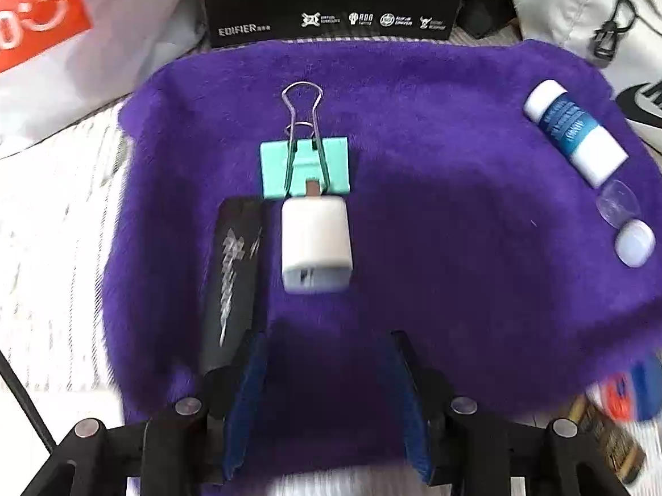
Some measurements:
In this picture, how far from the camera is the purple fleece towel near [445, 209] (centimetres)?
17.0cm
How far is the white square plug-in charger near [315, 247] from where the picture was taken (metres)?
0.128m
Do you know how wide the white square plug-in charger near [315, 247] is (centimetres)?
2.6cm
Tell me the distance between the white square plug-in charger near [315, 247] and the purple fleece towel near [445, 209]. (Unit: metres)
0.080m
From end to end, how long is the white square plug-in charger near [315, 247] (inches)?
1.6in
